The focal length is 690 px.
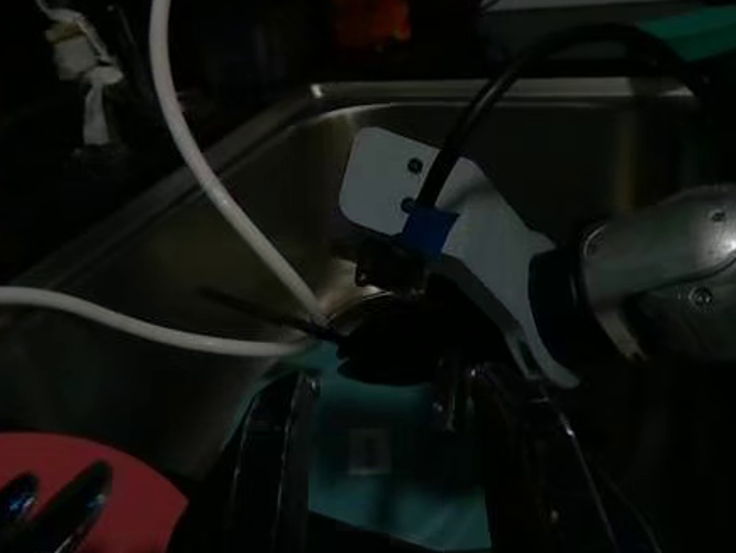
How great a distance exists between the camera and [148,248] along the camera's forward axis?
0.49m

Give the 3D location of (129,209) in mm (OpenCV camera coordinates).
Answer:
(-171, -48, 491)

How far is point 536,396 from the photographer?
0.10 metres

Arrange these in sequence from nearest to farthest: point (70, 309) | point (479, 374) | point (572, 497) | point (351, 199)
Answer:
point (572, 497) < point (479, 374) < point (351, 199) < point (70, 309)

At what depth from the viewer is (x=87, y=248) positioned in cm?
45.3

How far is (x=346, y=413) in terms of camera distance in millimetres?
502

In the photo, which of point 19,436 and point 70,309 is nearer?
point 19,436

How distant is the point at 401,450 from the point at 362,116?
0.36 metres

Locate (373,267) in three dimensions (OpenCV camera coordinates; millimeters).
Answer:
(2, -3, 236)

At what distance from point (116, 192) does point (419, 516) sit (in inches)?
12.11

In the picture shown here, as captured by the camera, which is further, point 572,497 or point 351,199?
point 351,199

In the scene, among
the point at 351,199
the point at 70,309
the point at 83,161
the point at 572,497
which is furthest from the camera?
the point at 83,161

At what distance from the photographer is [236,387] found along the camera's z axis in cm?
51.3

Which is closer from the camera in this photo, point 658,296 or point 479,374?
point 479,374

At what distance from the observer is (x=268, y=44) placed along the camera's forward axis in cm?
69.7

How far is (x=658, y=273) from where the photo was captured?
0.799ft

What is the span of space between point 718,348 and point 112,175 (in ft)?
1.40

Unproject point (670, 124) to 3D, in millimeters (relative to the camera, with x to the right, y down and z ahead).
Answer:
(263, -132, 606)

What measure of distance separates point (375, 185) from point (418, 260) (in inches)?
1.18

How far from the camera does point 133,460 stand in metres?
0.24

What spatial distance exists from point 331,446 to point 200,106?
341 millimetres

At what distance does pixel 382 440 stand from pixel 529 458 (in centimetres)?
40.9

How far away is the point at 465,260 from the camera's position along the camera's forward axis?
242 millimetres
